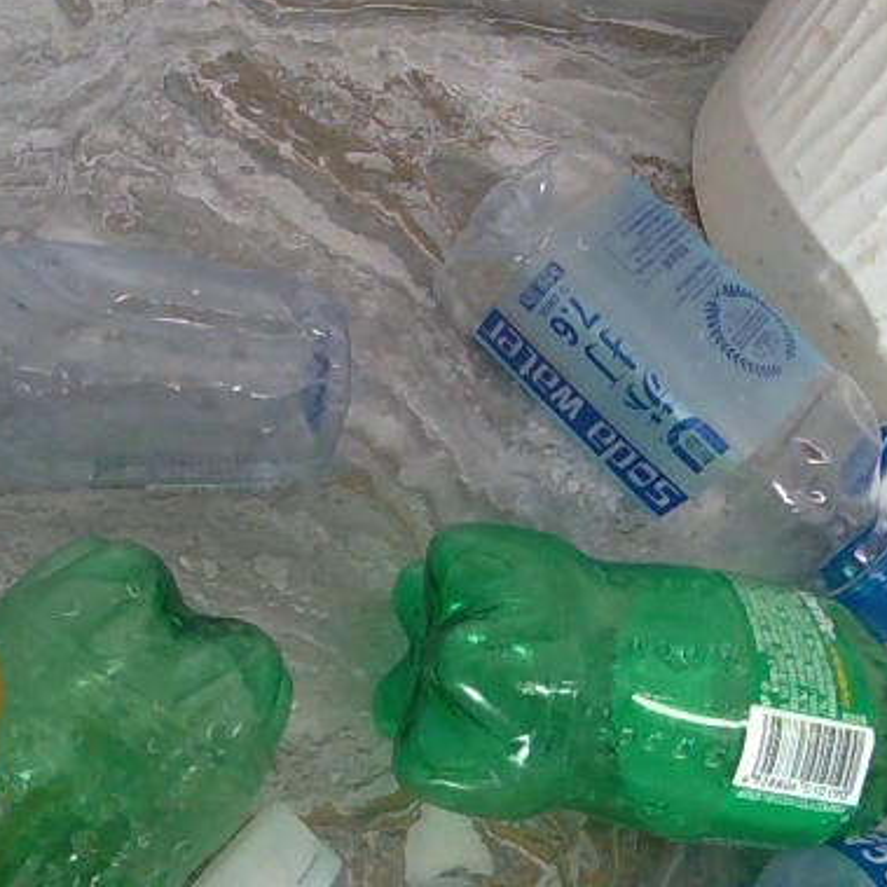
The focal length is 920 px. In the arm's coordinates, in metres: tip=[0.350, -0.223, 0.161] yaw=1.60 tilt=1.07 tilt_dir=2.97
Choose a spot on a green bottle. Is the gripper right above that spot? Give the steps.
Green bottle: at (649, 689)
Where the gripper would land: (272, 786)
Gap right in the picture ~ 0.074 m
Gap up in the picture ~ 0.020 m
Picture right, in the arm's axes = (cos(yaw), sin(yaw)) = (cos(1.60), sin(1.60)) = (-0.029, 1.000)
Picture up, in the arm's axes = (-sin(yaw), cos(yaw)) = (-1.000, -0.029)
Move = gap right * picture right + gap up * picture up = 0.074 * (-0.029, 1.000) + 0.020 * (-1.000, -0.029) = (-0.022, 0.073) m
Target = tip + move = (0.350, -0.223) + (-0.022, 0.073) = (0.328, -0.150) m
Distance to move = sqrt((-0.022)**2 + 0.073**2) = 0.076 m
Lined up (within 0.02 m)? 0.076 >= 0.02, so no
